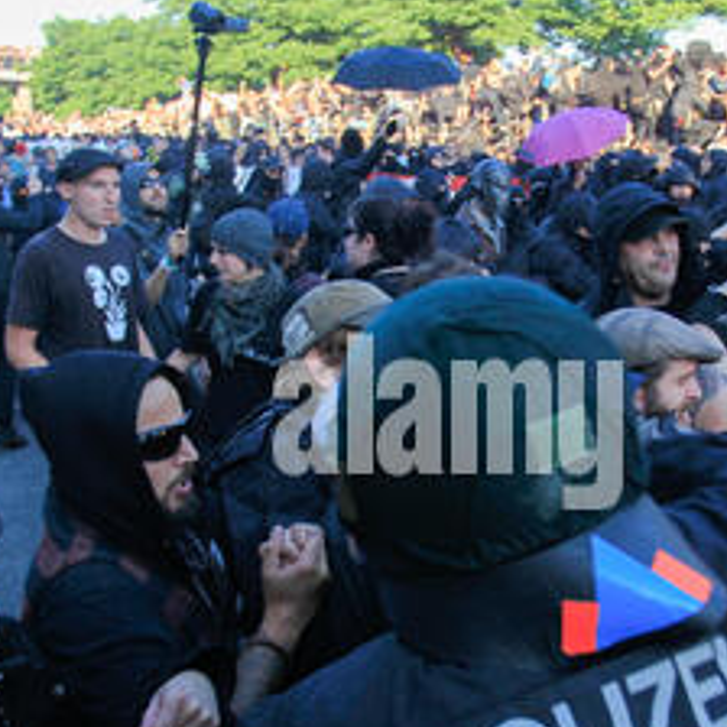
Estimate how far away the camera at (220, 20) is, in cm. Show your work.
Edges: (189, 7), (246, 31)
True size ≈ 35.6 cm
Size in the image = √((246 − 189)² + (31 − 7)²) = 62 px
Focal length ≈ 1020 px
Distance = focal length × true size ÷ size in the image = 1020 × 35.6 ÷ 62 = 585.7 cm
